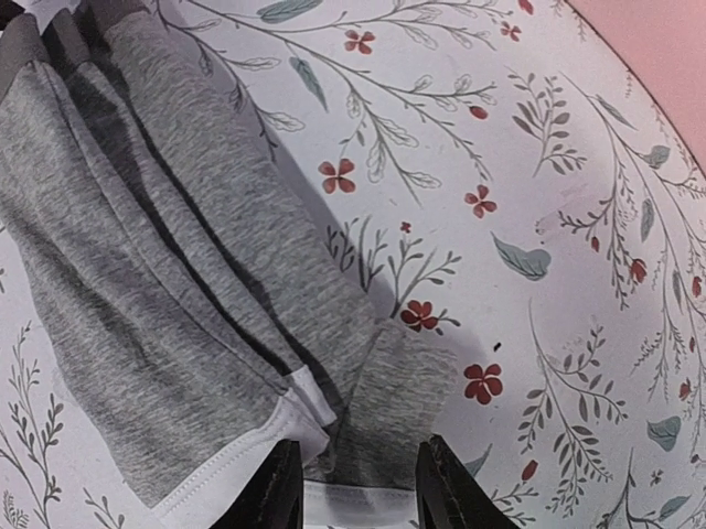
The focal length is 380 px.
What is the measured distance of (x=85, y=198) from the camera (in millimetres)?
94

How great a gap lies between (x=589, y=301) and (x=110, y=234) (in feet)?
0.59

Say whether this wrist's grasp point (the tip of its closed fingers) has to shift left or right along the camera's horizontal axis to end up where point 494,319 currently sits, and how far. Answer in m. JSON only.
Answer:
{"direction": "right", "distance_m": 0.051}

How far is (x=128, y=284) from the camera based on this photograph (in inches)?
3.83

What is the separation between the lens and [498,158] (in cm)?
13.9

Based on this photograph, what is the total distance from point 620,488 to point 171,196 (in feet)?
0.76

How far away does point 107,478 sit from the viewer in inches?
4.46

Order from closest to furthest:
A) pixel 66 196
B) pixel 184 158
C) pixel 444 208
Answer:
pixel 66 196, pixel 184 158, pixel 444 208

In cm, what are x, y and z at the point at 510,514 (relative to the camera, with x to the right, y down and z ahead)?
(6.6, 10.7, 12.5)

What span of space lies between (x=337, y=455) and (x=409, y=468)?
2.4cm

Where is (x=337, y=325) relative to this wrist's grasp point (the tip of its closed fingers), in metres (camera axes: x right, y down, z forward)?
(-0.007, -0.034, 0.016)

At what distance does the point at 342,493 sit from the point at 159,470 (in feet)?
0.20

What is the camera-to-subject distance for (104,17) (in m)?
0.11

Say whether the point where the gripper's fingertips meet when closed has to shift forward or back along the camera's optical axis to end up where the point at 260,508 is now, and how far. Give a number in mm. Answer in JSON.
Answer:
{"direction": "back", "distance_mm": 33}

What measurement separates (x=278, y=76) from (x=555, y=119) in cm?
12.1

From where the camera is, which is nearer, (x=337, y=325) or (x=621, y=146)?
(x=337, y=325)

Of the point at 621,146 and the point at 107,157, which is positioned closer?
the point at 107,157

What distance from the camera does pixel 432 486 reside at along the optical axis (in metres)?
0.08

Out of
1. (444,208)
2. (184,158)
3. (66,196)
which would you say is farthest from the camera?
(444,208)

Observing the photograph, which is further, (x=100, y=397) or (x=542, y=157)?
(x=542, y=157)

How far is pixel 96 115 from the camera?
10.6cm

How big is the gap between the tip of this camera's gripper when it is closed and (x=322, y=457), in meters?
0.02

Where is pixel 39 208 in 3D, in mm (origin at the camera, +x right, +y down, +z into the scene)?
(-101, -17, 90)

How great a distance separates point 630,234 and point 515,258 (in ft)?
0.22

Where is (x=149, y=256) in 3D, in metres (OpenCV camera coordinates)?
(-0.061, -0.002, 0.100)

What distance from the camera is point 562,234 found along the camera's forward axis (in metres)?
0.14

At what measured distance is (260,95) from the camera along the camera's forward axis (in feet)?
0.44
